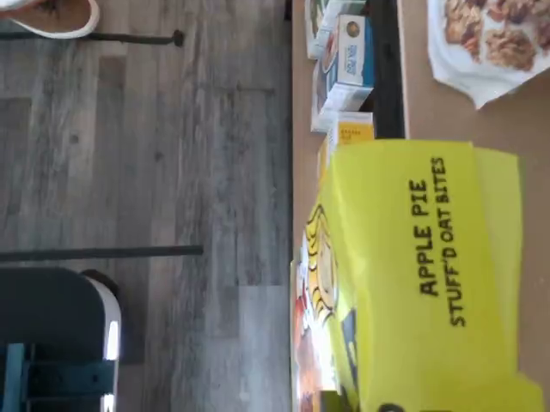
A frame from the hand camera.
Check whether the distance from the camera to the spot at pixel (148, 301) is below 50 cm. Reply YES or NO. NO
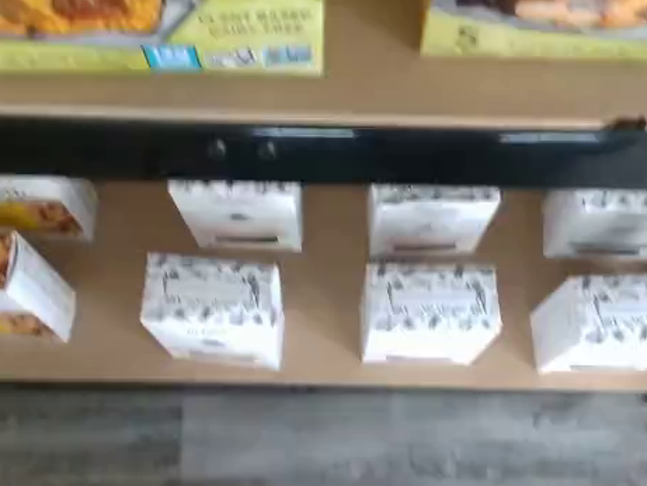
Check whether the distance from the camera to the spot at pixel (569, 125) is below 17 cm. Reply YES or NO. NO
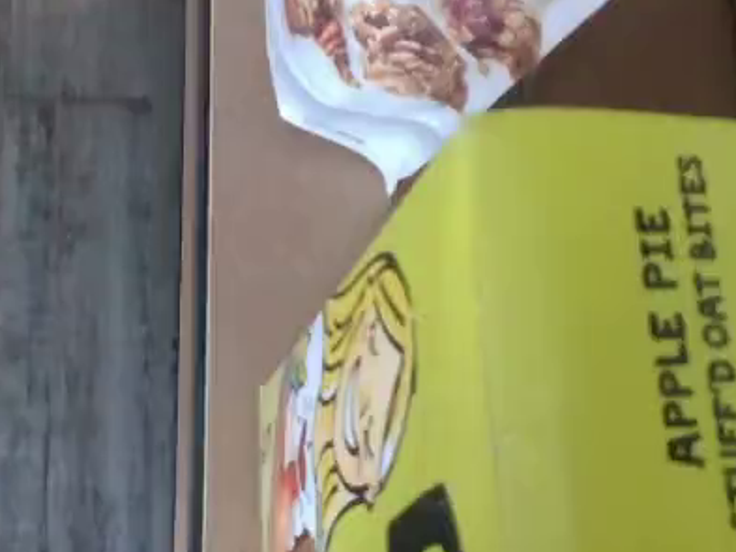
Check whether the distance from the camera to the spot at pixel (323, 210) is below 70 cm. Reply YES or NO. YES
